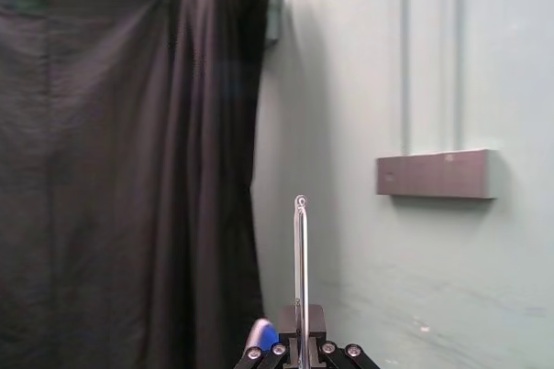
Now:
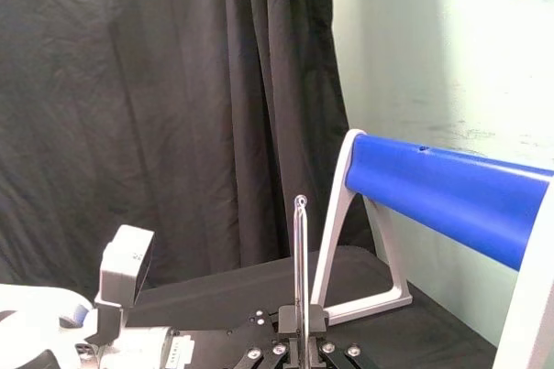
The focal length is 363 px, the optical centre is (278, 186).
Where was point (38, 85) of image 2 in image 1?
out of view
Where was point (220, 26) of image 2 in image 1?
[156, 173]
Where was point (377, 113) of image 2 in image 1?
[284, 257]
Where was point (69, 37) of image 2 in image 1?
[1, 161]
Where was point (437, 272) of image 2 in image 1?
out of view
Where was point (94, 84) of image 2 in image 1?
[17, 207]
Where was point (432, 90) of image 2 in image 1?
[328, 253]
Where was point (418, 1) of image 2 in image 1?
[320, 183]
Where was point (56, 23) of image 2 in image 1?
out of view
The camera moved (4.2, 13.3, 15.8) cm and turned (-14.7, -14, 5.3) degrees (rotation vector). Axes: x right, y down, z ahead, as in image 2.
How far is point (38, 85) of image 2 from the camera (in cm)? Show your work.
In image 1: out of view, so can't triangulate
Depth ≈ 110.6 cm
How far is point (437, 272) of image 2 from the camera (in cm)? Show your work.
In image 1: out of view, so can't triangulate
Depth ≈ 97.6 cm
